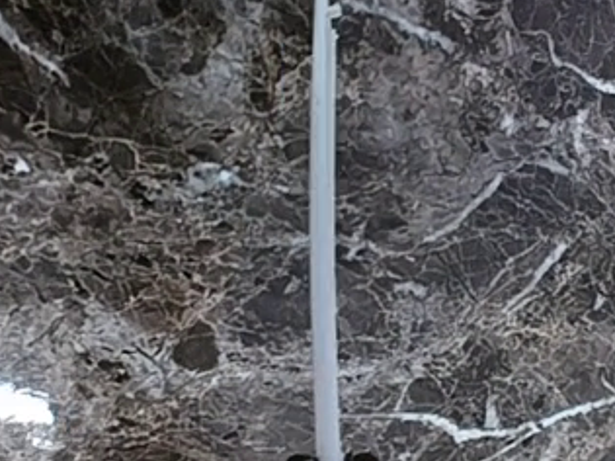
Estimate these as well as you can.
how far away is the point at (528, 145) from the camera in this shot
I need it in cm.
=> 25.3
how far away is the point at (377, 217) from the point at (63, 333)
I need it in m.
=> 0.110
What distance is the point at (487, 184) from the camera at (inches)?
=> 9.7
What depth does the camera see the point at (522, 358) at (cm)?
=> 28.1
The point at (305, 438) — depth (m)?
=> 0.239
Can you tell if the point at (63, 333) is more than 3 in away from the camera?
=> Yes
